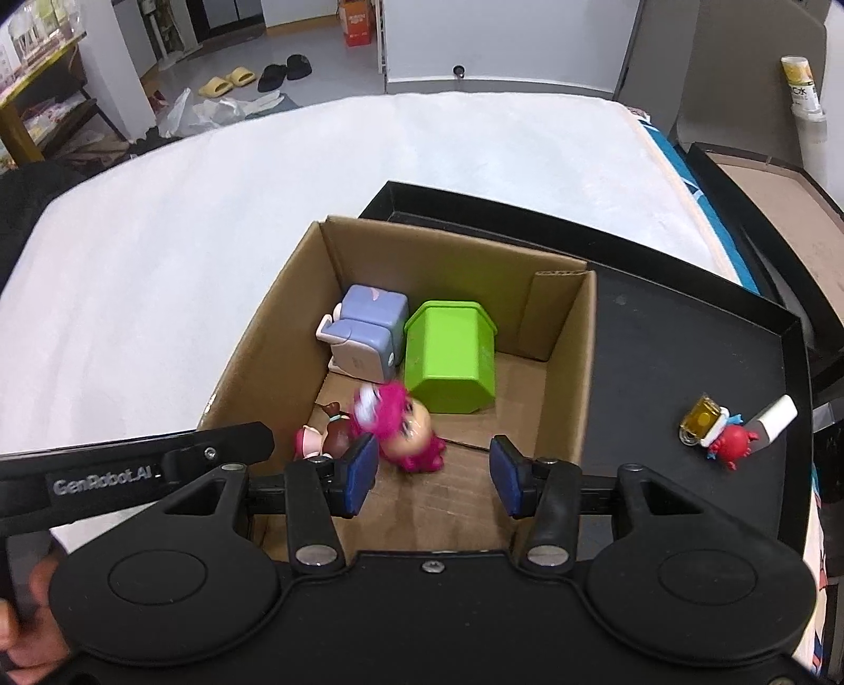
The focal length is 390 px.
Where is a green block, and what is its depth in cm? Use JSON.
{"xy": [451, 361], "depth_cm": 20.6}
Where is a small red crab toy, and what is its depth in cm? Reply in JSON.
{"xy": [731, 440], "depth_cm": 20.8}
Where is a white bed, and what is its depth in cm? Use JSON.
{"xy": [184, 236], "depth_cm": 33.6}
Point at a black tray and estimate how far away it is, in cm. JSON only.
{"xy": [659, 327], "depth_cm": 27.8}
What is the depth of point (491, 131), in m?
0.401
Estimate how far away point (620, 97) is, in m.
1.216
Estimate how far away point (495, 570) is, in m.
0.055
